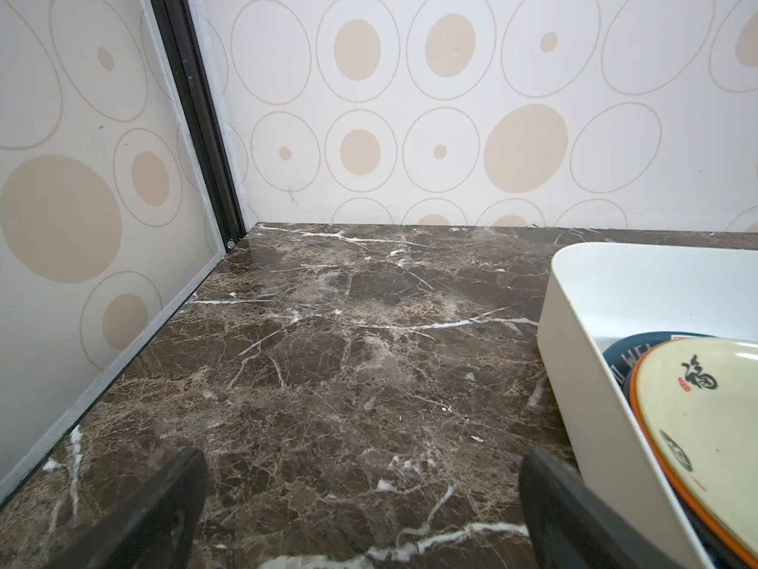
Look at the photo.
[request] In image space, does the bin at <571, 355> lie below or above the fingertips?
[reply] above
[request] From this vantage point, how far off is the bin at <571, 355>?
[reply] 19.8 cm
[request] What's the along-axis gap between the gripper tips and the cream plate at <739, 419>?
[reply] 6.0 cm
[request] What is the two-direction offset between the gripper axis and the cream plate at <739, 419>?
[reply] right 20.7 cm, then down 5.1 cm
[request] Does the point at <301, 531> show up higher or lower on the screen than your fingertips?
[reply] lower
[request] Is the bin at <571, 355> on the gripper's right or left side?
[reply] right
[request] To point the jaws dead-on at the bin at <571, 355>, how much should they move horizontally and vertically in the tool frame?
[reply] right 13.2 cm, then down 3.8 cm
